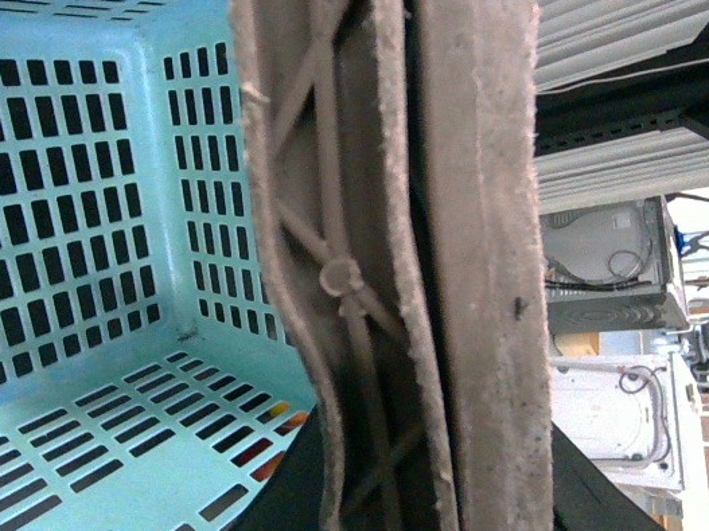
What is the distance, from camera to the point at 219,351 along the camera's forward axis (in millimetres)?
357

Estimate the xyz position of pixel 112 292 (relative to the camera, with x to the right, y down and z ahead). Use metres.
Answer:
(-0.153, 0.017, 0.342)

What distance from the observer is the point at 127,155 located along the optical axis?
332 mm

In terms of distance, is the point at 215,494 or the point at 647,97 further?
the point at 647,97

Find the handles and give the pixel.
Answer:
(269, 461)

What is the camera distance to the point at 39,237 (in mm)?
304

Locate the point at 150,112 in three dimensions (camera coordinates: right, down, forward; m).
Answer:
(-0.127, -0.095, 0.333)

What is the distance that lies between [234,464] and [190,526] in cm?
3.8

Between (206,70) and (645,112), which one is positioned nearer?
(206,70)

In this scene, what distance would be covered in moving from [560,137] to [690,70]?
0.575 ft

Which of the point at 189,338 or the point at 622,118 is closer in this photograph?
the point at 189,338

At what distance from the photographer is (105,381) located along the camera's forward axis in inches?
13.54

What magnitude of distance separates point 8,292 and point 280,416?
0.538 ft

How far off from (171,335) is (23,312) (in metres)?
0.10

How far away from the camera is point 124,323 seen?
350 millimetres

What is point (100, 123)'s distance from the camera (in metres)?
0.32

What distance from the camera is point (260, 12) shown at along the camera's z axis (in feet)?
0.23

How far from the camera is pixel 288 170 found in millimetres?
74
